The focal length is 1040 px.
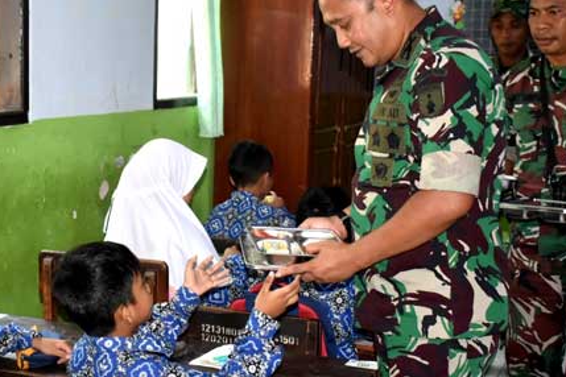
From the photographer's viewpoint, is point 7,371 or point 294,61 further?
point 294,61

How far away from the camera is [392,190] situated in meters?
2.25

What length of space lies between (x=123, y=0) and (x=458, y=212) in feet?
11.1

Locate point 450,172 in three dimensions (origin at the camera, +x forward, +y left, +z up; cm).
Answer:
(212, -34, 3)

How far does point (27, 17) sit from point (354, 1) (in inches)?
99.0

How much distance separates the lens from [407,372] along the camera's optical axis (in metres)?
2.27

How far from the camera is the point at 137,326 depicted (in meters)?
2.56

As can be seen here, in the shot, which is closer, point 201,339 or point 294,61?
point 201,339

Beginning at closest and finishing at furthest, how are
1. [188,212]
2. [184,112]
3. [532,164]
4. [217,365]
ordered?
1. [217,365]
2. [532,164]
3. [188,212]
4. [184,112]

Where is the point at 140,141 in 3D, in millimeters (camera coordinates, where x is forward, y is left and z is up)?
(5382, 745, 245)

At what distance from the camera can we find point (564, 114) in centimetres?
335

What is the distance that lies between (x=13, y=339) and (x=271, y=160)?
2.15m

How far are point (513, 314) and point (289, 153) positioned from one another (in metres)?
2.88

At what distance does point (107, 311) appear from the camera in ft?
7.96

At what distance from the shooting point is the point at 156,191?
4450 mm

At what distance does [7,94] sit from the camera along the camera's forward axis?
4445mm

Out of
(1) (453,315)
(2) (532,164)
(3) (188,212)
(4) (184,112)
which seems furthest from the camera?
(4) (184,112)

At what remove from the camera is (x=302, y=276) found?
7.70 feet

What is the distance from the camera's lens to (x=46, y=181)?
181 inches

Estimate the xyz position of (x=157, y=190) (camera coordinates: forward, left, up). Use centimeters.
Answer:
(445, 54, -1)

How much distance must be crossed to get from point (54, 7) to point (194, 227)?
1.19 metres

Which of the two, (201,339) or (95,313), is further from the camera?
(201,339)

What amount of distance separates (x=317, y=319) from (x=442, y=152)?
0.96 metres
